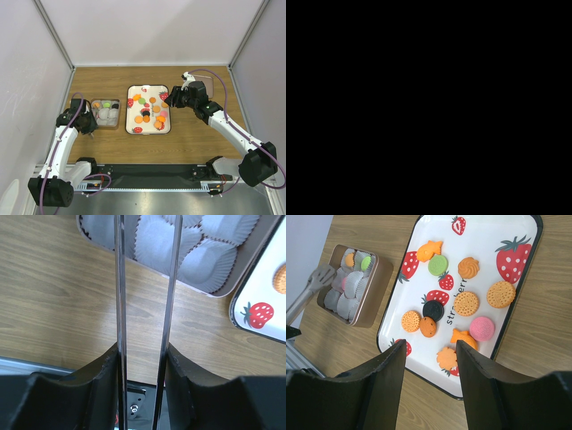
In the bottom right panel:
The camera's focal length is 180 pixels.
Q: how far ahead of the gripper tips is the rectangular tin near column 382, row 282 along its axis
A: Roughly 26.5 cm
Q: Measure the sideways offset of the rectangular tin near column 382, row 282 from the jaws.
A: Left by 11.8 cm
